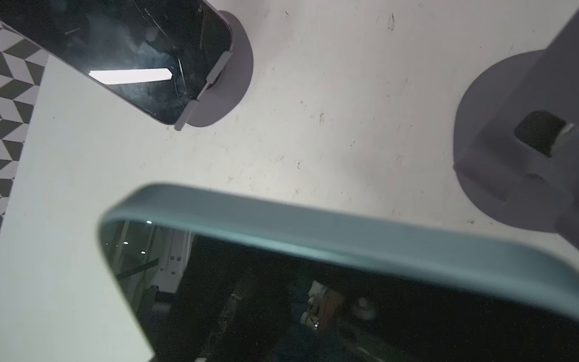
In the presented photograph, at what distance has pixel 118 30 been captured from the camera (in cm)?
15.3

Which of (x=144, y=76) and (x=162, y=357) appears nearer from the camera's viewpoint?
(x=162, y=357)

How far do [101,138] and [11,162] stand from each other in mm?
235

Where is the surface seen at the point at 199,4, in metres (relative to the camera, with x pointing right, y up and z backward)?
(-0.049, 0.091, -0.156)

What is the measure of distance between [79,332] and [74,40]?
0.257 metres

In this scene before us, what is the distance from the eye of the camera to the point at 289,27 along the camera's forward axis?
7.59 inches

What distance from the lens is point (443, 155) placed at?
14.9 centimetres

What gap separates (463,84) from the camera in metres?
0.146

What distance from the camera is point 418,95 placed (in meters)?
0.156

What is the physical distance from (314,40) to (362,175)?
0.296 feet

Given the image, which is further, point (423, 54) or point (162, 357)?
point (423, 54)

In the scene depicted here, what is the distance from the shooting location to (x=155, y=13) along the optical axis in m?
0.153

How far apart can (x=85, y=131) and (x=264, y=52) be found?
21.8 cm

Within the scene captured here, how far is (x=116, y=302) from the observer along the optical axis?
26.5 centimetres

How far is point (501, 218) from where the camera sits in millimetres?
135

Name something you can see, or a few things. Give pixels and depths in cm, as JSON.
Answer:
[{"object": "phone", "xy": [92, 12], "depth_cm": 14.6}]

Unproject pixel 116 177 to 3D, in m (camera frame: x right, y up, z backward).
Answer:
(-0.159, 0.003, -0.273)
